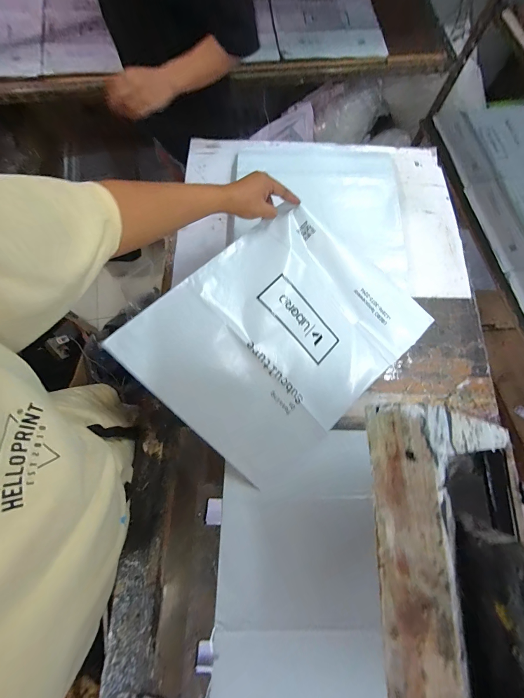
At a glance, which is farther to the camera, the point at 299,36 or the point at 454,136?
the point at 454,136

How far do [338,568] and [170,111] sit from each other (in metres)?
1.558

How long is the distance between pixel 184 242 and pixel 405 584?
71.2 cm

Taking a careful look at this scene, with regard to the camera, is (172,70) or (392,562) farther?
(172,70)

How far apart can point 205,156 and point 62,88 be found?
0.692m

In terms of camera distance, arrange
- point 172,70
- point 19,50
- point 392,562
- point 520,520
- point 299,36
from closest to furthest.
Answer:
point 392,562
point 520,520
point 172,70
point 19,50
point 299,36

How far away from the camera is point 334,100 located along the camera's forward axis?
1.537 m

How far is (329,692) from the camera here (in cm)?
48.1

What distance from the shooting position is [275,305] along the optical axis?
1.780ft

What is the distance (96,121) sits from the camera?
1.114 meters

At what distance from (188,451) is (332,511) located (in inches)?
11.86

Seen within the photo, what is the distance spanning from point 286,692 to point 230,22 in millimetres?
1825

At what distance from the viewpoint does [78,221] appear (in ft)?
0.977

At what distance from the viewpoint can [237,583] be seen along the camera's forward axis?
52.8 cm

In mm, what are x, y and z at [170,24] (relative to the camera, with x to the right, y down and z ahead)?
(-327, -1169, 1012)

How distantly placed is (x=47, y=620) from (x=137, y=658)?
383 mm

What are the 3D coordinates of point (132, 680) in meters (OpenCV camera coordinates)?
(-0.207, 0.535, 0.487)

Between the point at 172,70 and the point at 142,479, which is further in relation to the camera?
the point at 172,70

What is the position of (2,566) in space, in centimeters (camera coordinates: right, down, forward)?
(-17.6, 14.7, 20.5)

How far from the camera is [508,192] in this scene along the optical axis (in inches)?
49.88

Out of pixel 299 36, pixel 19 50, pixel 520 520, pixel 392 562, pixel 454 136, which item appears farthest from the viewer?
pixel 454 136

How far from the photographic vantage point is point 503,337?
1503 mm

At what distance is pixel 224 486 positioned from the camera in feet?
1.848
